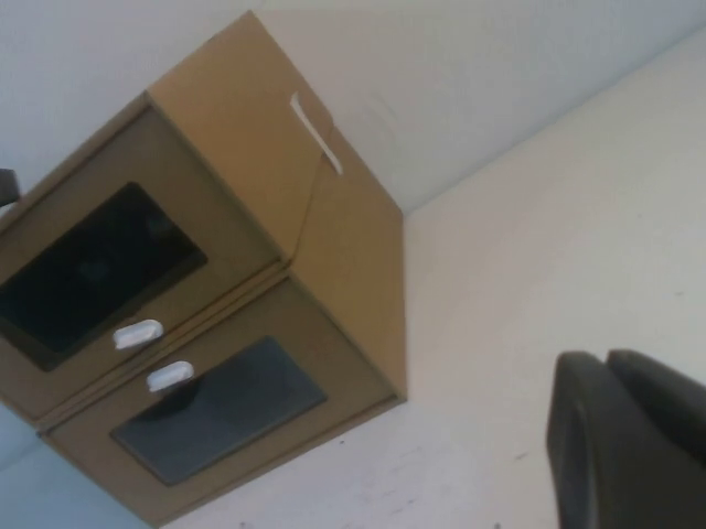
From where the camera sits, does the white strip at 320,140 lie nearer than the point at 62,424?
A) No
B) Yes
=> A) No
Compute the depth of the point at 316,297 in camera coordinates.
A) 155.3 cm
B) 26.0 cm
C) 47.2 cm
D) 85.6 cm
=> C) 47.2 cm
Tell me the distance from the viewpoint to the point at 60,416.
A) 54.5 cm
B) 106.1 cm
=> A) 54.5 cm
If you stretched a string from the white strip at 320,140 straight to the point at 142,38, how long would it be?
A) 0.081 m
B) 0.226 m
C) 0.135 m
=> B) 0.226 m
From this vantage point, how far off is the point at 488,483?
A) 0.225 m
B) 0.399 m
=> B) 0.399 m
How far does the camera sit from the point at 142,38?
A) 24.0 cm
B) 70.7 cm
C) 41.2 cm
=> B) 70.7 cm
